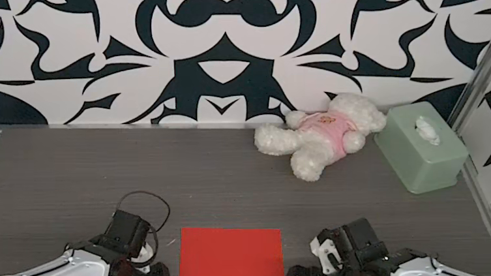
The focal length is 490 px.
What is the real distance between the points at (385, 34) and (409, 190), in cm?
34.9
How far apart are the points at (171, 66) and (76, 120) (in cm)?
29.3
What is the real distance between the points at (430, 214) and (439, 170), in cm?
9.9
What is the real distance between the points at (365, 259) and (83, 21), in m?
0.731
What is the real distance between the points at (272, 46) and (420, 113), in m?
0.372
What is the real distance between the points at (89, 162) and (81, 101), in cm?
15.1
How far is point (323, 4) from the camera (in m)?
1.019
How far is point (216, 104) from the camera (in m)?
1.216
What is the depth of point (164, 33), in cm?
106.8
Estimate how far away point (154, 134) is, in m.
1.247
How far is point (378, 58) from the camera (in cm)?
112.2
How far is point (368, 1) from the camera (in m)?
1.017
